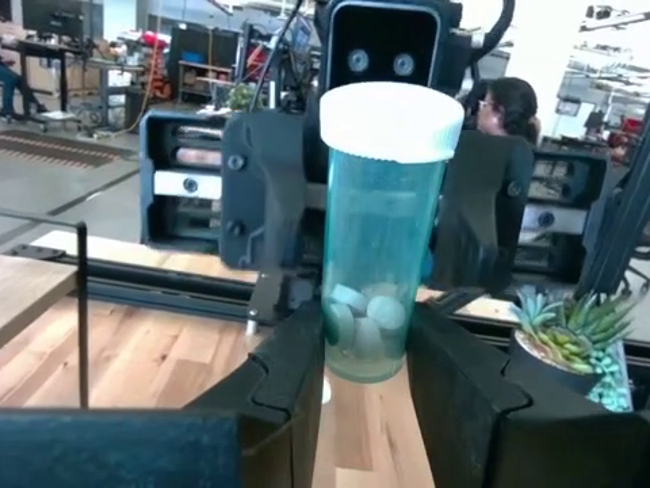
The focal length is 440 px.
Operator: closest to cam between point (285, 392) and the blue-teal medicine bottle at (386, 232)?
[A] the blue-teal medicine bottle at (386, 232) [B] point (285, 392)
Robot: [B]
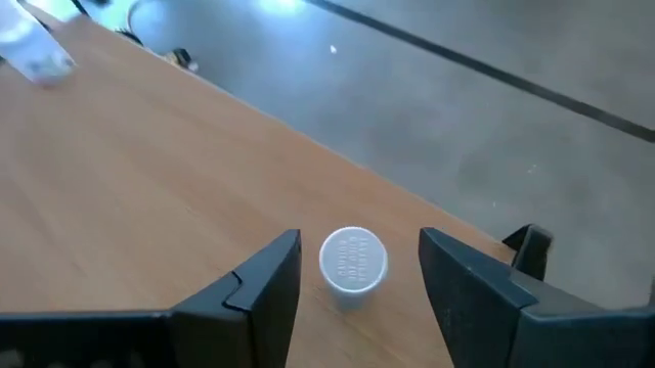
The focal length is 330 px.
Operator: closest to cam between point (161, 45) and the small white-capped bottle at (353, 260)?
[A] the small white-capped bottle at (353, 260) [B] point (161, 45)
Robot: [A]
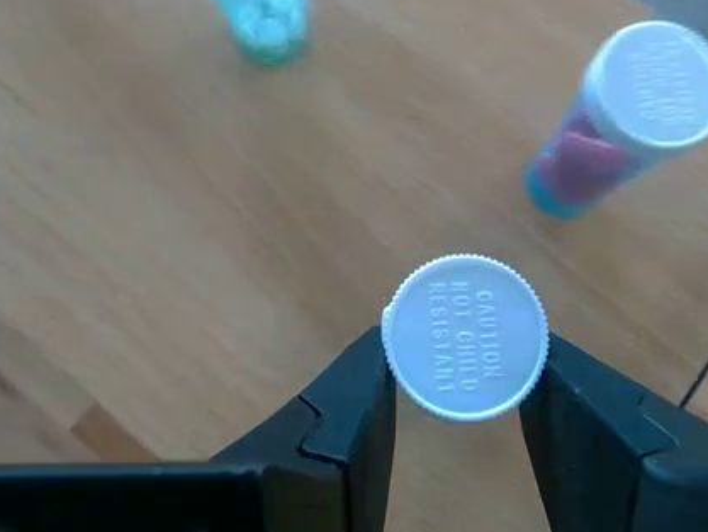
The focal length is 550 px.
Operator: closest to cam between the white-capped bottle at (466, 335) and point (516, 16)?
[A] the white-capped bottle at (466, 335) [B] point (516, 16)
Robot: [A]
